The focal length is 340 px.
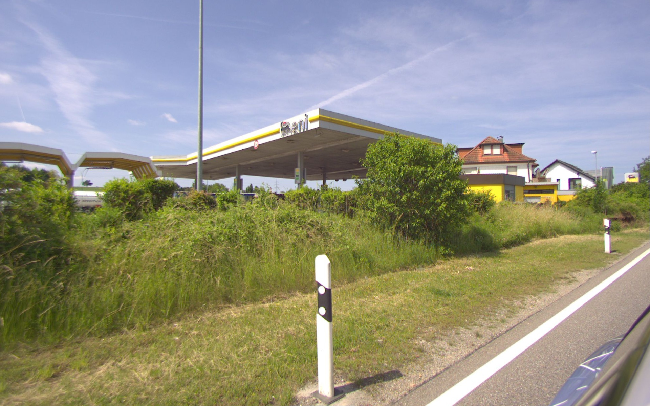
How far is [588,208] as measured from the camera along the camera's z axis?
2060cm

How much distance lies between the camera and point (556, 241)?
12756 mm

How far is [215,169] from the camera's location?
120 ft

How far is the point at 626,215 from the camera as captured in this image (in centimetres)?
2210

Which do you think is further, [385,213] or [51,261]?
[385,213]

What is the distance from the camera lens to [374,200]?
351 inches

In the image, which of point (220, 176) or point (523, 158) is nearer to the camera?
point (523, 158)

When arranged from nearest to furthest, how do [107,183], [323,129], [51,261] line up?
[51,261] < [107,183] < [323,129]

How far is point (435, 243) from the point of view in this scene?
955 centimetres

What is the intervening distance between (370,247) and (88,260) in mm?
5401

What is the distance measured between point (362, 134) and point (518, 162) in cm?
2997

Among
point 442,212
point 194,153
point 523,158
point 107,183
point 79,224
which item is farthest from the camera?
point 523,158

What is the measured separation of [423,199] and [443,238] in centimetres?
121

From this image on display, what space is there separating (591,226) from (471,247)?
538 inches

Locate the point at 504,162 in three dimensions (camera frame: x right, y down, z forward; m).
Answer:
(22.57, -4.29, 41.20)

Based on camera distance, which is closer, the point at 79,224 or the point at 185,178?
the point at 79,224

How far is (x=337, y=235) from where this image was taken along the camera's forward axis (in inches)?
301

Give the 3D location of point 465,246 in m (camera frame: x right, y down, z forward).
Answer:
(4.20, 1.32, 9.73)

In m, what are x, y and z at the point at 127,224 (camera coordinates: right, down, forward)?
(-3.29, 0.41, 5.72)

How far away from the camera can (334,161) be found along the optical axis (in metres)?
32.0

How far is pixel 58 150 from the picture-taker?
20.0 m

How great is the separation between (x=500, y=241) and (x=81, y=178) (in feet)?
85.9

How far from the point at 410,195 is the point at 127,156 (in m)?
20.5
